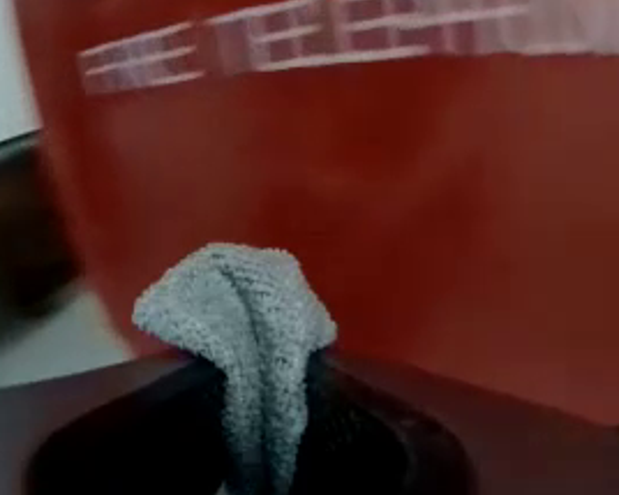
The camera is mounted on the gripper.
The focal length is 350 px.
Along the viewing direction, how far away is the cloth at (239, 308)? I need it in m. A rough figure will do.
0.10 meters
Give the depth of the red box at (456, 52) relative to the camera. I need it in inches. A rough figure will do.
3 inches
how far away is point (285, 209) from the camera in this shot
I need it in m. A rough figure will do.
0.11 meters
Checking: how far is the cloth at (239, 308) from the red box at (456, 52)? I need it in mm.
87 millimeters
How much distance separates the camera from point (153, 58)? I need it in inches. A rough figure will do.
4 inches
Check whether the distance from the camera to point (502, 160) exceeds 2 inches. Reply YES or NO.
YES
